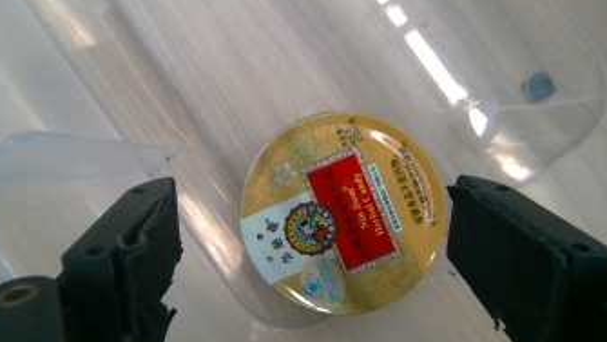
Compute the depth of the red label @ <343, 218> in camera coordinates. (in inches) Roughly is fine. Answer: Approx. 5 in.
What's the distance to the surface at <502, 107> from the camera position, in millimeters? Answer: Approx. 161 mm.
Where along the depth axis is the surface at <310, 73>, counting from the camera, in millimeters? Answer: Approx. 159 mm.
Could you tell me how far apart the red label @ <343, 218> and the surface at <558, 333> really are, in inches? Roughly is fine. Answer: Approx. 3 in.
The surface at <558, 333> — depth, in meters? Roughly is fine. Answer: Approx. 0.07 m.
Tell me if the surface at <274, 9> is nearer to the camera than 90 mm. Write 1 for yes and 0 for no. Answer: 0
